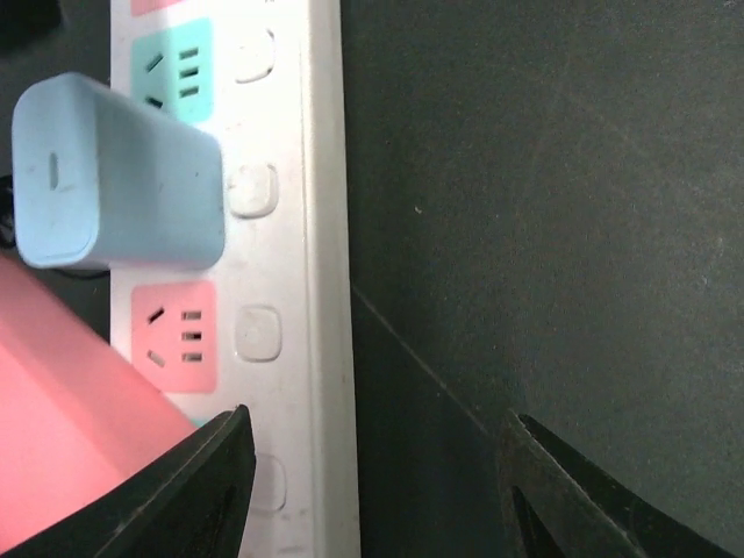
Can you confirm the jaws are lined up with the socket @ 174,320 to within 3 cm? True or false?
false
Can you confirm the jaws are lined up with the pink block @ 84,421 to within 3 cm? True or false?
false
Can you confirm the jaws are lined up with the light-blue plug to within 3 cm? True or false?
false
Question for the scene: gripper goes 10 cm ahead in its facing direction — is the socket @ 174,320 still beyond it? True or false?
false
From the camera, how far is the light-blue plug?
10.4 cm
